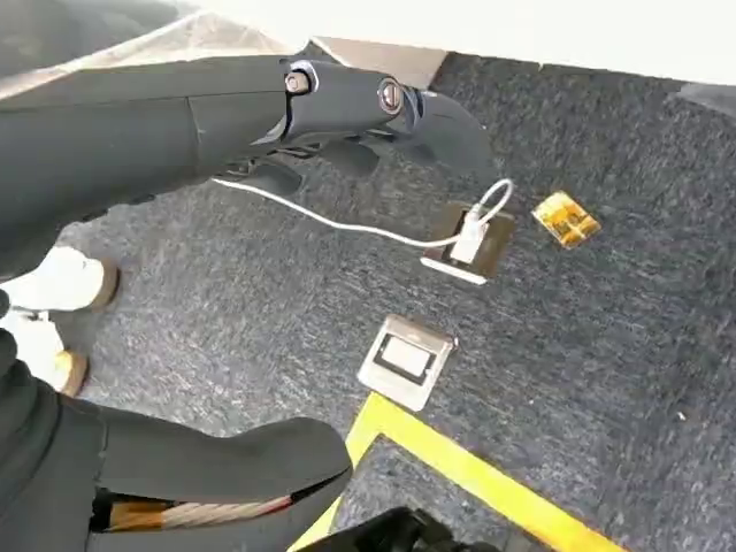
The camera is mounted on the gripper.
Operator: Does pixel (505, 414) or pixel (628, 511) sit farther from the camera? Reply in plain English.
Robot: Ranking pixel (505, 414) and pixel (628, 511) by depth, the farther comes out as pixel (505, 414).
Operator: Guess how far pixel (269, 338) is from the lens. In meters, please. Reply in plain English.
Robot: In camera coordinates, pixel (269, 338) has a depth of 0.77 m.
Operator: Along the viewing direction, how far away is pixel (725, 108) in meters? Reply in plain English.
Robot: Measured from the camera, pixel (725, 108) is 0.60 m away.
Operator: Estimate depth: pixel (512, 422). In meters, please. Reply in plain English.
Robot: The z-distance from the camera to pixel (512, 422) is 0.58 m.
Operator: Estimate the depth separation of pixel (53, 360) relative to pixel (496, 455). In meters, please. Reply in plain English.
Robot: Relative to pixel (496, 455), pixel (53, 360) is further back by 0.35 m.
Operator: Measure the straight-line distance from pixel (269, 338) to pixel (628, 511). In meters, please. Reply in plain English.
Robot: The distance separating pixel (269, 338) and pixel (628, 511) is roughly 0.51 m.
